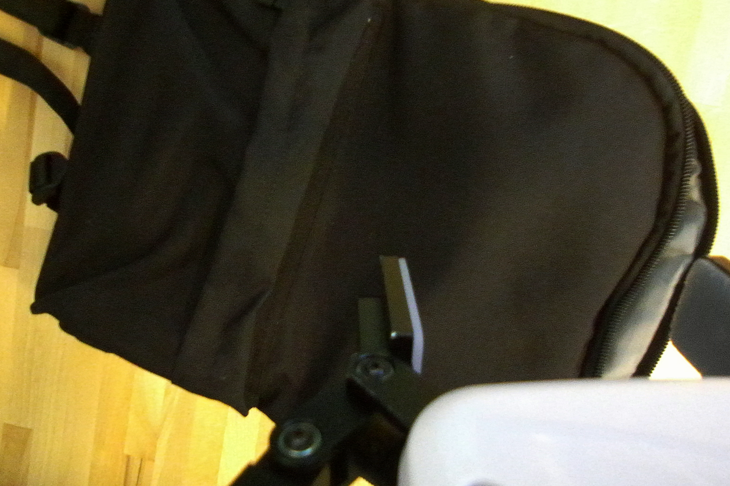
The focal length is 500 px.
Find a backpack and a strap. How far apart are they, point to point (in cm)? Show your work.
Backpack: at (329, 122), depth ≈ 31.7 cm
Strap: at (62, 18), depth ≈ 37.5 cm
Gap in the image plane ≈ 22.5 cm
Depth gap = 37.5 - 31.7 = 5.8 cm
Straight-line distance = √(gap in the image plane² + depth gap²) = √(22.5² + 5.8²) = 23.2 cm
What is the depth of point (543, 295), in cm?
28.9
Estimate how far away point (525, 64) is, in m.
0.28
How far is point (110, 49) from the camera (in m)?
0.33
